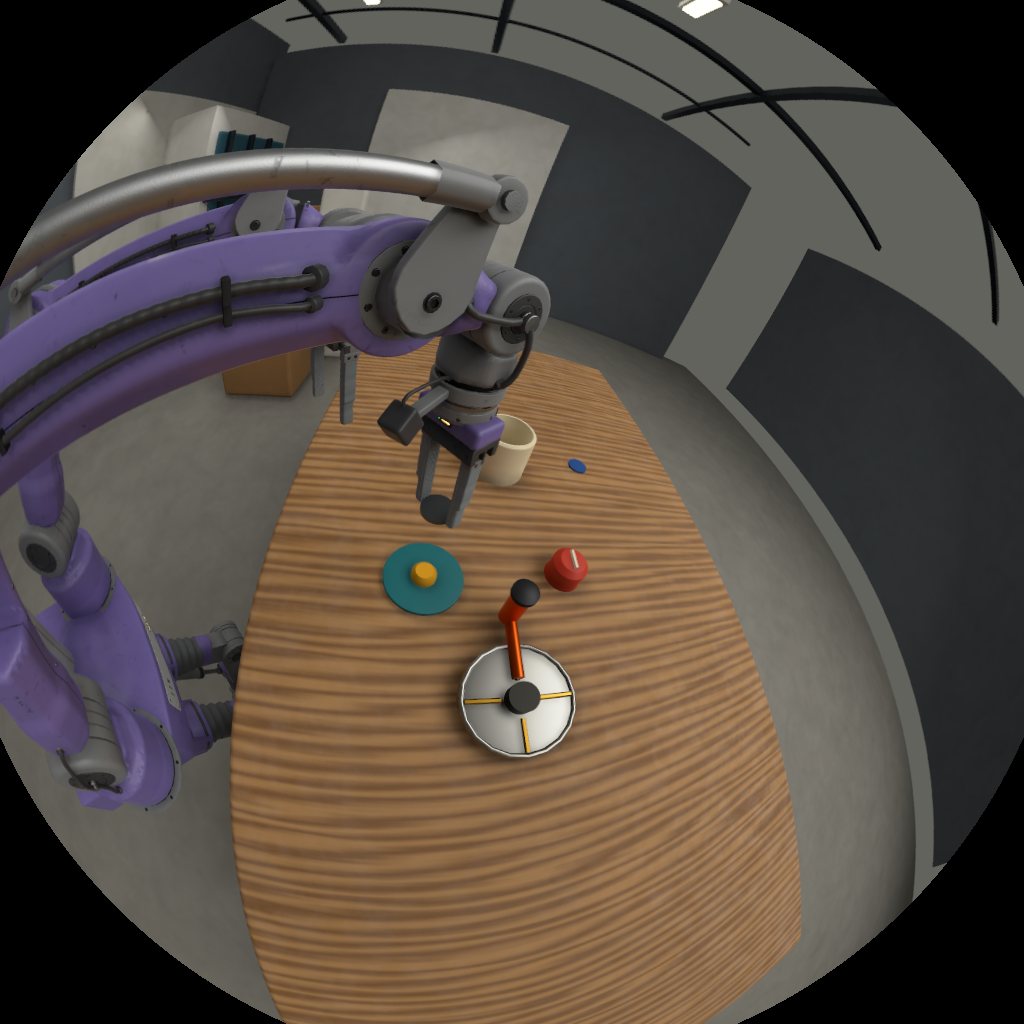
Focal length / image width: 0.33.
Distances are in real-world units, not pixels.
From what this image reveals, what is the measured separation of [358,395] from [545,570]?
638 millimetres

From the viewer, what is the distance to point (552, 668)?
459 millimetres

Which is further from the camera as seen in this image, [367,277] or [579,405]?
[579,405]

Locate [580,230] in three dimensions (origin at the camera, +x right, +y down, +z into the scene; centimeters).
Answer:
(110.5, -454.1, 402.9)

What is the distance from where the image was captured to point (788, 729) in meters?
1.316

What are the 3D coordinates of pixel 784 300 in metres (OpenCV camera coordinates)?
(6.418, -4.981, 4.955)

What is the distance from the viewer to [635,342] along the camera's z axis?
5730 mm

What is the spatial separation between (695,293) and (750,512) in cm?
480.0

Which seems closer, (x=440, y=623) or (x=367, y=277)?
(x=367, y=277)

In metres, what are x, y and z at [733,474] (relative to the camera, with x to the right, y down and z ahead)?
(2.581, -0.437, 3.330)

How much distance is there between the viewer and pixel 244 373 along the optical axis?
64.77 inches

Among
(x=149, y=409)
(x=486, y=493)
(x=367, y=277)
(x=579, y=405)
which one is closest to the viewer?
(x=367, y=277)

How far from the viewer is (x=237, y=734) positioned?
26.1 centimetres

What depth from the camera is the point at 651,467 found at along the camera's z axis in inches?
38.60

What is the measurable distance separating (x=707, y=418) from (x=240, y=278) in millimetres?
5448

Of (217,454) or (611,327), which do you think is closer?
(217,454)

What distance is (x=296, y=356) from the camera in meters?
1.776

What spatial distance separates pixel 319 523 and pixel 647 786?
69.0 centimetres

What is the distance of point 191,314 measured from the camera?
71 mm

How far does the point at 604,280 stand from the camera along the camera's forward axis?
4745 mm

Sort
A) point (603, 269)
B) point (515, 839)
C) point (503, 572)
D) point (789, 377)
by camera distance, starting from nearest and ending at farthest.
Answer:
point (515, 839) < point (503, 572) < point (603, 269) < point (789, 377)

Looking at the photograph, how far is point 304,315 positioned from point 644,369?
570.6cm

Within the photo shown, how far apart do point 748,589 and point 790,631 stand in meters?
0.580
